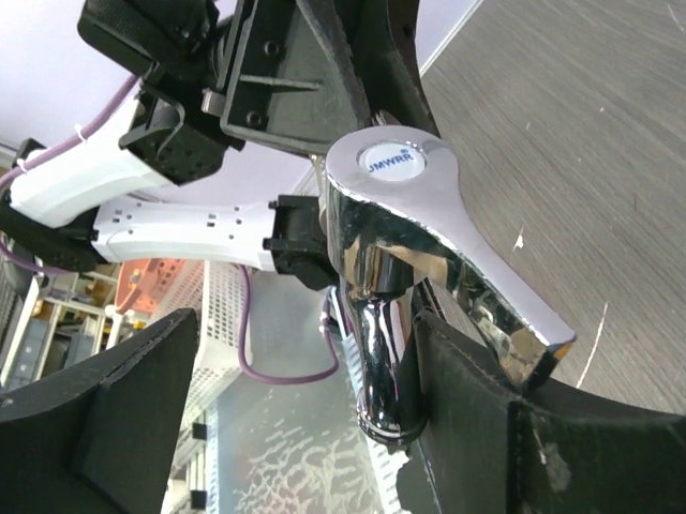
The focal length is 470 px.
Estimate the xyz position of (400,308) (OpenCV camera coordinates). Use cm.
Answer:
(1.4, 1.3, 11.5)

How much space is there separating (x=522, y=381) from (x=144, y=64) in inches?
10.82

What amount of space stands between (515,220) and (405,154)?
0.36 meters

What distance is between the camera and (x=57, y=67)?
2.003 feet

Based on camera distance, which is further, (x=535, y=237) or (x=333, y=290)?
(x=333, y=290)

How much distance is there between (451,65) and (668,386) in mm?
439

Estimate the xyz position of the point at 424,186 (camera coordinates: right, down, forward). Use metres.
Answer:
(0.017, -0.015, 0.098)

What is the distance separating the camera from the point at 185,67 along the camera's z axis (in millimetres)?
272

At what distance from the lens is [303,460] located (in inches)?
21.83

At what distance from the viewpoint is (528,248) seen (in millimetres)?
413

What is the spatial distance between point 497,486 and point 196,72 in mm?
274

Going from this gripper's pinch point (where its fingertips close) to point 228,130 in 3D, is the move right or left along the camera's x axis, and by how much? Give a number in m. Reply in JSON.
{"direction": "left", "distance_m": 0.034}

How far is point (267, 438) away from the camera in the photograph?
2.087 ft

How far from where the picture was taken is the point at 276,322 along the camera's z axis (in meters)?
0.73

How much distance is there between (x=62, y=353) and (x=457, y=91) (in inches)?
164.33

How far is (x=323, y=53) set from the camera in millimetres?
171

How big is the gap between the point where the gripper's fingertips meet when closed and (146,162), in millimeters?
256

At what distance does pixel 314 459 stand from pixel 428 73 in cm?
51.4

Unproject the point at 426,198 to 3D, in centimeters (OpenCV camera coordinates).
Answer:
(1.7, -1.2, 9.5)

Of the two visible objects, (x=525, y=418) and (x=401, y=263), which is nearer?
(x=525, y=418)

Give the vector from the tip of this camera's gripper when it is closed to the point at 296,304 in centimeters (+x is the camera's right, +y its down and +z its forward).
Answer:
(-5.7, 5.2, 54.9)

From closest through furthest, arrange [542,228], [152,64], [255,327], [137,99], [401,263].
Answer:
[401,263] → [152,64] → [137,99] → [542,228] → [255,327]

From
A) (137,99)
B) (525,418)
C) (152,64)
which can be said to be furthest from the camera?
(137,99)

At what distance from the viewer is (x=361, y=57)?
20.2cm

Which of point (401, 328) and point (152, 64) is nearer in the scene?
point (401, 328)

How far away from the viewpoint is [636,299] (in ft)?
1.08

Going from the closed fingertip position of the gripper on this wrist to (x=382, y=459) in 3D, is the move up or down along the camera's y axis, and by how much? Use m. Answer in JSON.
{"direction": "down", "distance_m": 0.181}
